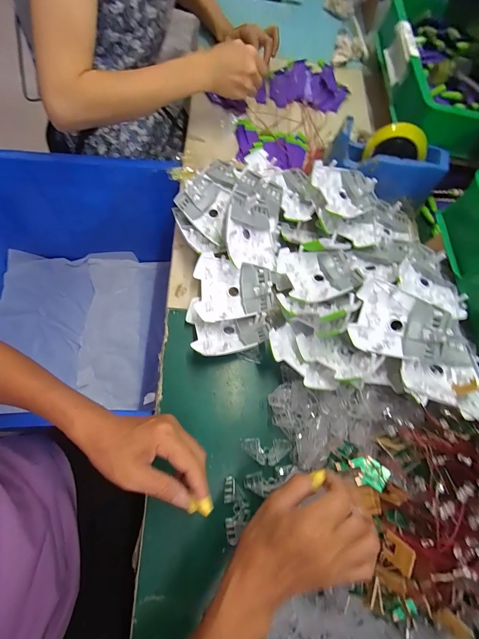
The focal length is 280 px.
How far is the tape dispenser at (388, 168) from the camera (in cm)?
48.7
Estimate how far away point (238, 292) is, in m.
0.39
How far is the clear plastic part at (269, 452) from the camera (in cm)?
36.4
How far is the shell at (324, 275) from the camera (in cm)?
40.4
